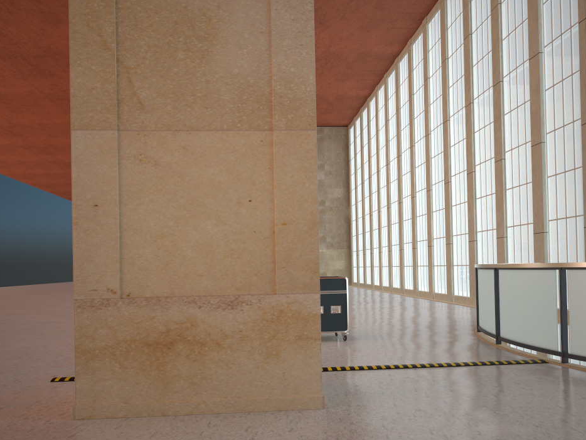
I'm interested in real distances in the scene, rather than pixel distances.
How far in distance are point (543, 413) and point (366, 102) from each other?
48863mm

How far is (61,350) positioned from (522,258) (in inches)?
732

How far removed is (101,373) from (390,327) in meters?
10.4

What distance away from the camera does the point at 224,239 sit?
22.8 feet

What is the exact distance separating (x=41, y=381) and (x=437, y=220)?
2823cm

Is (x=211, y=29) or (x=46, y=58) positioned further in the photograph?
(x=46, y=58)

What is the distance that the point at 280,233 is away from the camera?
7.00 m

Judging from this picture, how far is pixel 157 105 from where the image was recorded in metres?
7.04

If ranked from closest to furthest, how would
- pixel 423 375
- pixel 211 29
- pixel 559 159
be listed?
1. pixel 211 29
2. pixel 423 375
3. pixel 559 159

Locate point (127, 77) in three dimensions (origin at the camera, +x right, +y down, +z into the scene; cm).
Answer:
(-205, -176, 704)

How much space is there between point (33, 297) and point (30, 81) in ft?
58.3

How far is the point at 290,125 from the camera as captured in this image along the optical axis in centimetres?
713

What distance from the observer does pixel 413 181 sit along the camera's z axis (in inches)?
1512

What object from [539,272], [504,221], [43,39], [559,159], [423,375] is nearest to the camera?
[423,375]

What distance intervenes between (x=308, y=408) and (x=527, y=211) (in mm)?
18991

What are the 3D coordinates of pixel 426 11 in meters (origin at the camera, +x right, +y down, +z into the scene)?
(8.20, -12.76, 35.12)

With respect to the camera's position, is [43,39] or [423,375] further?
[43,39]

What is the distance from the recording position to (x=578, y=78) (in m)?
19.7

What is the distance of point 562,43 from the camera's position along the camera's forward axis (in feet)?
68.0

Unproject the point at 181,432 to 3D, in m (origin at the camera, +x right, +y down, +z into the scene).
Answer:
(-1.23, 2.33, 5.97)

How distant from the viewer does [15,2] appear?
33.0m

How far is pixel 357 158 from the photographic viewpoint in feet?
190
